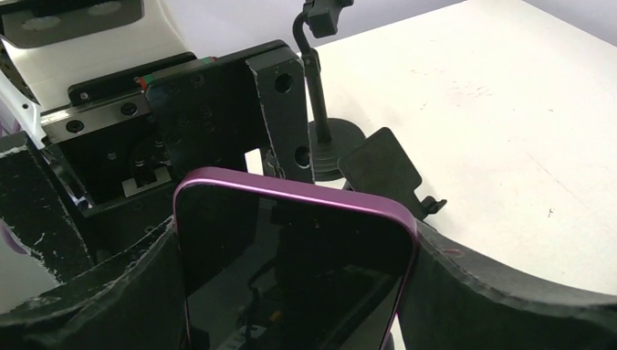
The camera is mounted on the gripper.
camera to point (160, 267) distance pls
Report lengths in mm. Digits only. 97
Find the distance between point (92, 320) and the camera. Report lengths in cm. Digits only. 6.0
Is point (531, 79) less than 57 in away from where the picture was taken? yes
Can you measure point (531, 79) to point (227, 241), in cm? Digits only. 60.8
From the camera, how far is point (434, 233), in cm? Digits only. 12.0
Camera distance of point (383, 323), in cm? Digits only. 11.6
